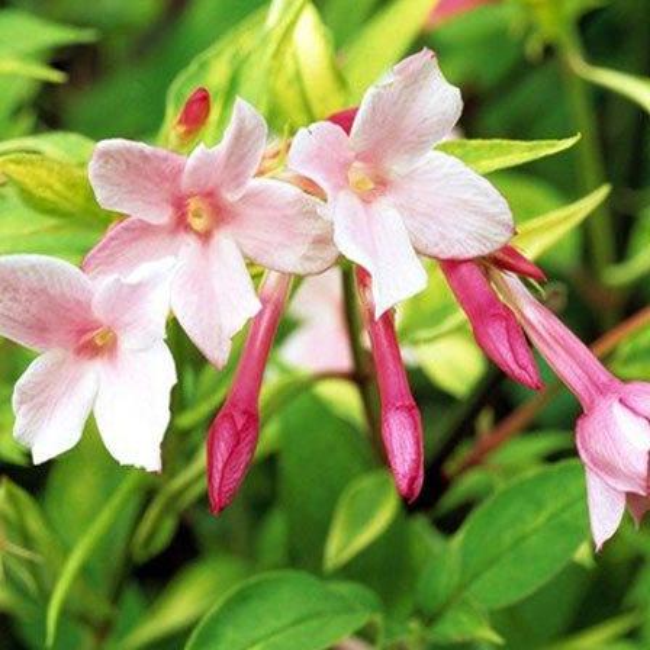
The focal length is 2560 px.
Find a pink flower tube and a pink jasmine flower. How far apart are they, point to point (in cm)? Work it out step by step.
Pink flower tube: at (243, 401), depth ≈ 23.5 cm
Pink jasmine flower: at (206, 225), depth ≈ 22.6 cm
Offset in the image plane ≈ 1.6 cm
Depth offset = 23.5 - 22.6 = 0.9 cm
Straight-line distance = √(offset in the image plane² + depth offset²) = √(1.6² + 0.9²) = 1.8 cm
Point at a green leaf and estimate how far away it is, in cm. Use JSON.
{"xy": [523, 536], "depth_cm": 26.2}
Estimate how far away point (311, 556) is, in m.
0.297
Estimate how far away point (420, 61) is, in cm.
22.1
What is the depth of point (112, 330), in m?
0.228
